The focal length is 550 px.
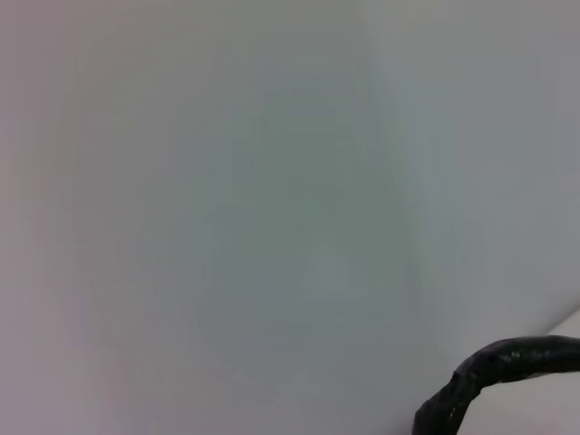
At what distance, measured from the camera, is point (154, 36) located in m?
0.34

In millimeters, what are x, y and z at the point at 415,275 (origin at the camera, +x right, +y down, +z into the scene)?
(114, 48, 481)

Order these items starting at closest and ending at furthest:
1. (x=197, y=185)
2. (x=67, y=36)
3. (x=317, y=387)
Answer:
(x=67, y=36), (x=197, y=185), (x=317, y=387)

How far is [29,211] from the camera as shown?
0.32 metres

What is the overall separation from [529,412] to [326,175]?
10.88 inches

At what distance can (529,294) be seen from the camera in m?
0.56

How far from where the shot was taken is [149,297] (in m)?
0.36

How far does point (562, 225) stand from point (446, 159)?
183mm

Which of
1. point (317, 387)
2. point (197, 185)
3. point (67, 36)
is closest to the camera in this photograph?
point (67, 36)

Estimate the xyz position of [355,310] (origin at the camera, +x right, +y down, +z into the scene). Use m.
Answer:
(0.059, 0.075, 0.454)

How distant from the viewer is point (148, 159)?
0.35 meters

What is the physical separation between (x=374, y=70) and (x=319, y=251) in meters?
0.14

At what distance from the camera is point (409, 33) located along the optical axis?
17.05 inches

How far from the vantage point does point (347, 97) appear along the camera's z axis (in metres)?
0.41

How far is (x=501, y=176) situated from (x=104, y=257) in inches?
14.23

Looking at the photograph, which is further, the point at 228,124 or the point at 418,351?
the point at 418,351

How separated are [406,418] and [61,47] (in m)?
0.41

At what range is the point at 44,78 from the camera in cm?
31.1

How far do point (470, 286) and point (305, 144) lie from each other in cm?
22.8

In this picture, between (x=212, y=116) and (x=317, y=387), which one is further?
(x=317, y=387)

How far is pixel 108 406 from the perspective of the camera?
1.193ft

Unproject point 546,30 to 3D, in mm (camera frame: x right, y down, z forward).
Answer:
(241, -174, 511)

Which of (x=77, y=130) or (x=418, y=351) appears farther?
(x=418, y=351)
